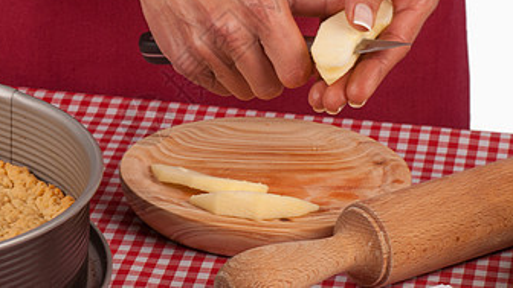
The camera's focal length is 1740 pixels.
The distance between the camera and the apple slice at <252, 204> comes out to 102 cm.
The distance from the camera to the knife at <159, 57> is 111 cm.
The distance from the apple slice at <252, 204> to the wooden cutting board at <257, 160> is 8 cm.
The z-distance from the camera to the wooden cutting board at <257, 160> is 109 cm.
The distance from the camera to the spot at pixel <460, 81> minus the distance to the spot at pixel <17, 179> comes out to 33 cm.
Measured from the camera, the spot at pixel <58, 168> is 98 cm away.
As the crow flies, the knife at <159, 57> to the spot at pixel <17, 179> is 15 cm.
